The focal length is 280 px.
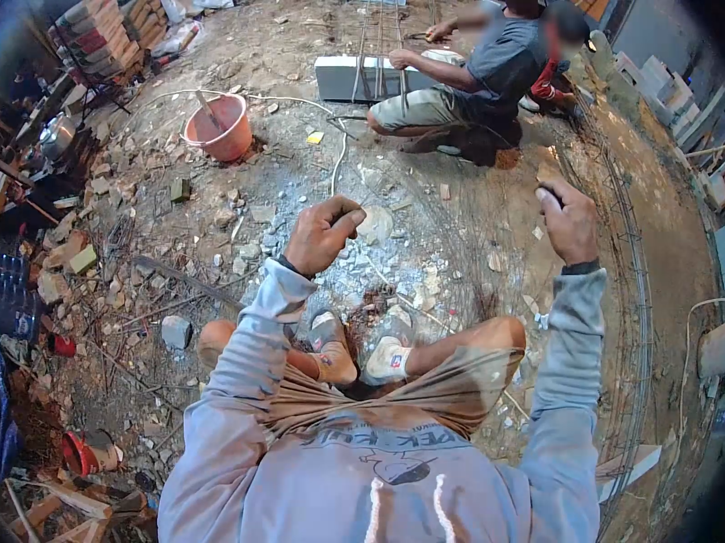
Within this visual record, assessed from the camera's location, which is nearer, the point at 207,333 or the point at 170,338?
the point at 207,333

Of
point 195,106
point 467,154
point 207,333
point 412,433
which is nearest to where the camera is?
point 412,433

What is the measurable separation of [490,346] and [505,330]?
45mm

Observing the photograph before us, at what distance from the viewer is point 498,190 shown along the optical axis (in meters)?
1.079

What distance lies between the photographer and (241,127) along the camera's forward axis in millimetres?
889

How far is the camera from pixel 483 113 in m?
0.904

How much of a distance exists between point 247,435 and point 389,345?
541 millimetres

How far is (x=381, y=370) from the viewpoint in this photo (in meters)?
0.733

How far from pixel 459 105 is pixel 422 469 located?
1092mm

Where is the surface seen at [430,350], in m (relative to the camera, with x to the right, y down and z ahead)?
(0.164, 0.187, 0.633)

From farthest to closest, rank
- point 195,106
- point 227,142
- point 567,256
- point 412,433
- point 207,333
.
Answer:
point 195,106 → point 227,142 → point 207,333 → point 412,433 → point 567,256

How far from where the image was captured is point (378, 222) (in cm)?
96.1

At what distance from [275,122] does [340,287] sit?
0.832m

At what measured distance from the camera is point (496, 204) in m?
1.053

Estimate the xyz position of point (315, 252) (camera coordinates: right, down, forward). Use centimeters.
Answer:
(-5.7, -2.3, 33.1)

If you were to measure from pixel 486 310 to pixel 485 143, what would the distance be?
787 mm

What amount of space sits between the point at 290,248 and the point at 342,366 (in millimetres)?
495

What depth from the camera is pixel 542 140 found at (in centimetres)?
117.7

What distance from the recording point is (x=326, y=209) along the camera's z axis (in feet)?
1.102

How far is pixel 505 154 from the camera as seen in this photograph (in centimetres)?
114.5

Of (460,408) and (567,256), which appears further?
(460,408)

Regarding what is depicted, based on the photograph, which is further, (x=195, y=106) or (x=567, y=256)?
(x=195, y=106)

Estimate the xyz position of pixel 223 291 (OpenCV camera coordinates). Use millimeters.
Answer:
(-466, 71, 856)
